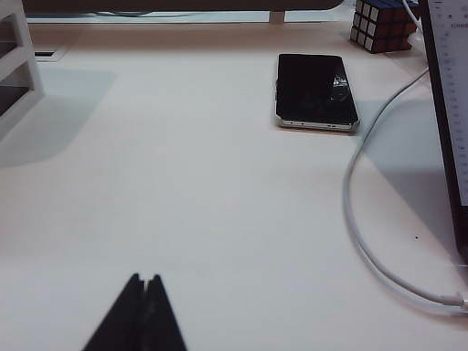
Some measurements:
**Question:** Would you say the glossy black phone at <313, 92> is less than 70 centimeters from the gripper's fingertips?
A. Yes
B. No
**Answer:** A

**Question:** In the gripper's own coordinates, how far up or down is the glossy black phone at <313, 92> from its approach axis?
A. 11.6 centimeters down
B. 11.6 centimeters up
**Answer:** A

